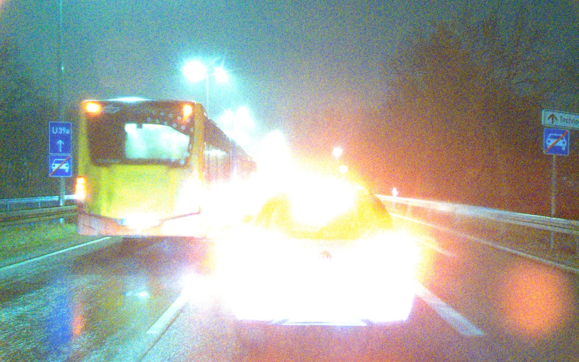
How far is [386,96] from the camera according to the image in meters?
53.4

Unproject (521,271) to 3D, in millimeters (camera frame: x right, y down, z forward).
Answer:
(4140, 1546, 9539)

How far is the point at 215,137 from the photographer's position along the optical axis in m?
10.9

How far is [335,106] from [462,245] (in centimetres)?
993

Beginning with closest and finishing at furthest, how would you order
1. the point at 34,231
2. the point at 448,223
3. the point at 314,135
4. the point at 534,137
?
the point at 314,135 < the point at 534,137 < the point at 34,231 < the point at 448,223

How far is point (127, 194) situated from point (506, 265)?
24.5 ft

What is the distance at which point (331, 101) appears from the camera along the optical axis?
4.72 m

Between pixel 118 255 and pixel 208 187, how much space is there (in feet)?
7.45

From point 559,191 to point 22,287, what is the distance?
123 feet

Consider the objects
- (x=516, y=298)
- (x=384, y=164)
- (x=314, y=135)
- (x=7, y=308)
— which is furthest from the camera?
(x=384, y=164)

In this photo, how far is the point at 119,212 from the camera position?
35.3 feet

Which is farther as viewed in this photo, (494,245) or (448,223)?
(448,223)

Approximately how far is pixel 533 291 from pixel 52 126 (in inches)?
534

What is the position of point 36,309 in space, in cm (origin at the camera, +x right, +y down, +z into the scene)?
(-303, 146, 657)

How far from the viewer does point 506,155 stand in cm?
2662

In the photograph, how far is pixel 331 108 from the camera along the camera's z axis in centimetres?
491

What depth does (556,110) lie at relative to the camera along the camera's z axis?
42.2ft

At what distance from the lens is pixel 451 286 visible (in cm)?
815

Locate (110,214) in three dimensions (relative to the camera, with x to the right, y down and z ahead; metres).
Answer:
(-3.53, 0.63, 10.77)

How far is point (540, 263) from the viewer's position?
10.5m

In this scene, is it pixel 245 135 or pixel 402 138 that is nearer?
pixel 245 135

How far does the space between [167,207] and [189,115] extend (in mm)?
1788

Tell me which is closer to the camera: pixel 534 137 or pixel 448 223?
pixel 534 137
